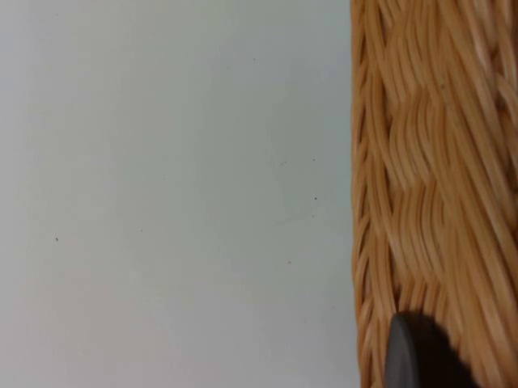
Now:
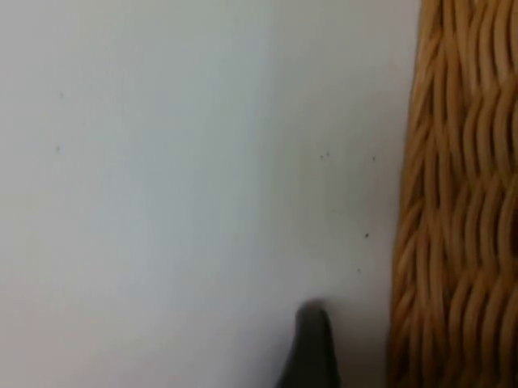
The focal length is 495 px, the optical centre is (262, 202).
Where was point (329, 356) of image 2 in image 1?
on the gripper
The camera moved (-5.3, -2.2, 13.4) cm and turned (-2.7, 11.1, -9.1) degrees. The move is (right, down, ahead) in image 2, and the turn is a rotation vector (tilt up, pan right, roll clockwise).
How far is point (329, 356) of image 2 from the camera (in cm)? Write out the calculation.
Match in image 1: it moves with the camera, so can't triangulate
Estimated depth ≈ 9.5 cm
